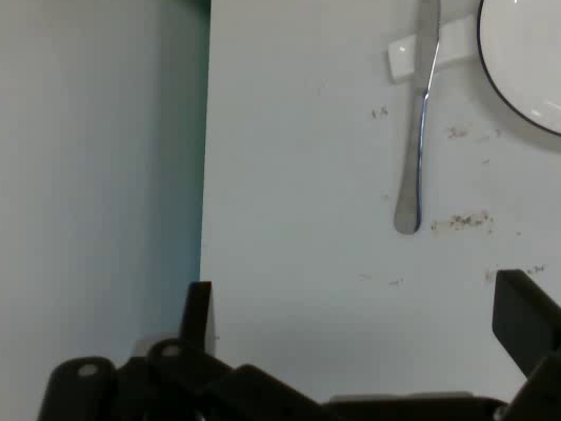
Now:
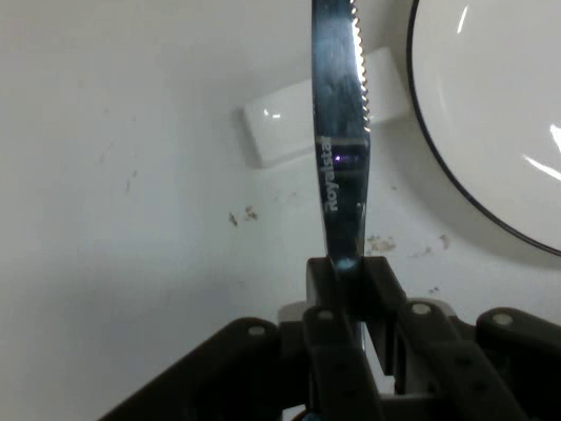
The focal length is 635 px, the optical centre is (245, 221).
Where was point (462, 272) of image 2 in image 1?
[505, 151]
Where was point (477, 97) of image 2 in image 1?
[524, 44]
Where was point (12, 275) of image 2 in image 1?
[251, 138]
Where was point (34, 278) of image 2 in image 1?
[262, 141]
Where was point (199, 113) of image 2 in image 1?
[363, 52]
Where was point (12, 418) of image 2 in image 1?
[240, 215]
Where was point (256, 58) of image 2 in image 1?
[400, 21]
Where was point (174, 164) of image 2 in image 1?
[344, 81]
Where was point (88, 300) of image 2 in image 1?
[288, 154]
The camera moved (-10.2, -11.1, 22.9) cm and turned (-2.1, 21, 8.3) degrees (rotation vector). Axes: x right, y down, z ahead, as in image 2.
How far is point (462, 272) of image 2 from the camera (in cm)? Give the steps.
Same point in image 1: (505, 151)
Lens distortion: small
With the camera's turn undone = (505, 151) rotated by (2.1, -21, -8.3) degrees = (247, 115)
Parallax in x = 247 - 462 = -215 px
Pixels from centre = 247 - 245 = 2 px
Depth = (focal length × move right - pixels from centre × move ahead) / parallax = (635 × (-10.2) - 2 × 22.9) / (-215) = (-6477 - 45.8) / (-215) = -6522.8 / (-215) = 30.3 cm
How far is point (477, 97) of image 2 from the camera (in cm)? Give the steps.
Same point in image 1: (524, 44)
Lens distortion: small
With the camera's turn undone = (524, 44) rotated by (2.1, -21, -8.3) degrees = (250, 14)
Parallax in x = 250 - 477 = -227 px
Pixels from centre = 250 - 245 = 5 px
Depth = (focal length × move right - pixels from centre × move ahead) / parallax = (635 × (-10.2) - 5 × 22.9) / (-227) = (-6477 - 114.5) / (-227) = -6591.5 / (-227) = 29.0 cm
